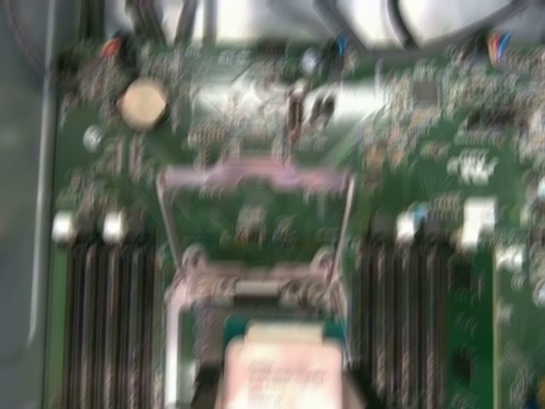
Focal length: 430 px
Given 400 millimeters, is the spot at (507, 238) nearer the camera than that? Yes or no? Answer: yes
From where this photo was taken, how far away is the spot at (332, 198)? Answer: 187 millimeters
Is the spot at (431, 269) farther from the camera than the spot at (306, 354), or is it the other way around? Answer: the spot at (431, 269)
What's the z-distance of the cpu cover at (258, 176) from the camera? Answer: 187 millimeters
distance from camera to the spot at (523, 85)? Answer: 192 millimeters
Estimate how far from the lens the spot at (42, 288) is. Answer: 176 millimeters
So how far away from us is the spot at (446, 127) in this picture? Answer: 190 millimeters
